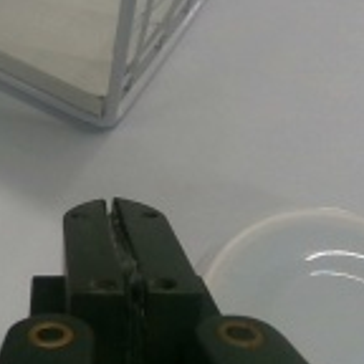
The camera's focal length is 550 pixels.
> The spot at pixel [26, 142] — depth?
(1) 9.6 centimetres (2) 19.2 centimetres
(2)
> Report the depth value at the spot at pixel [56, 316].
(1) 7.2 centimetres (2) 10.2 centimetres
(1)
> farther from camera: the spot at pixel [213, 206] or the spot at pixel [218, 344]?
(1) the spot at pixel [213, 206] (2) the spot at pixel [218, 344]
(1)
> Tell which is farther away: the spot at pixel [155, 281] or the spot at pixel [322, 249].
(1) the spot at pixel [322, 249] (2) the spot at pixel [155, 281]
(1)
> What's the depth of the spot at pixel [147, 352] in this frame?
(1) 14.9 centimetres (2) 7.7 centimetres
(2)
